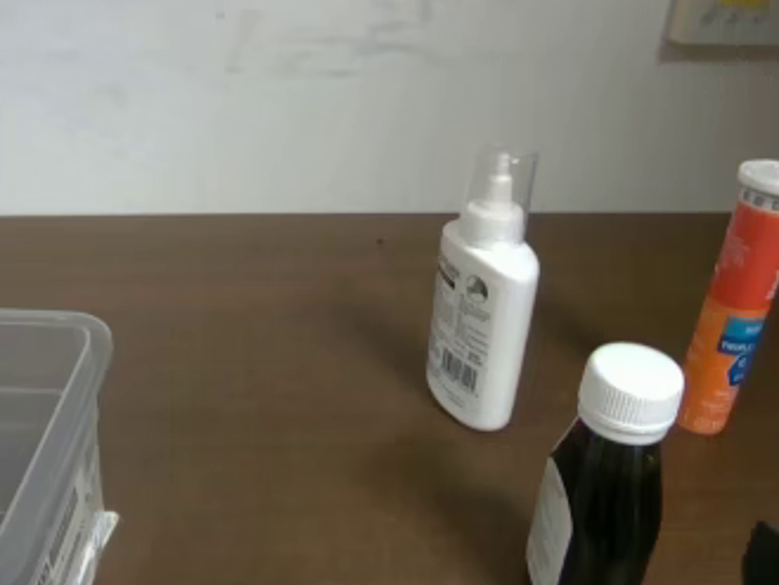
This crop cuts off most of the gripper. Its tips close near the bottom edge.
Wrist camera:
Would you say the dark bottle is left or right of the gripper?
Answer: right
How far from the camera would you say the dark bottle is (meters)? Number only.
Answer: 0.256
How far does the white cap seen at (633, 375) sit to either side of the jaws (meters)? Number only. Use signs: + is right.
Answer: 0.099
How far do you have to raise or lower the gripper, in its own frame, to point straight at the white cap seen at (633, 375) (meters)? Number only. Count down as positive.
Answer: 0.050
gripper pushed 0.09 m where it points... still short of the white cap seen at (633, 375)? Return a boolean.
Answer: True
